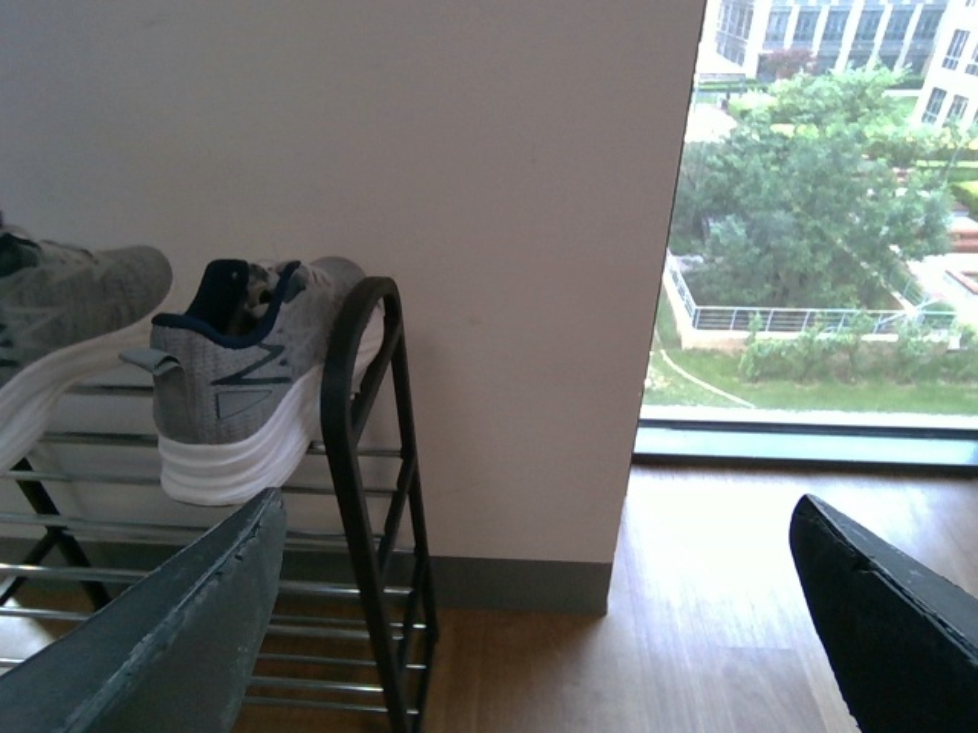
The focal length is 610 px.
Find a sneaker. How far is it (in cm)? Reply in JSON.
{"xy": [236, 362], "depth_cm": 34.6}
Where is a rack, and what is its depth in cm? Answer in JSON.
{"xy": [375, 640], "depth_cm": 49.0}
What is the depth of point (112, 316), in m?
0.391
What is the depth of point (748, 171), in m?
0.880
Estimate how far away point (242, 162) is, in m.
0.520
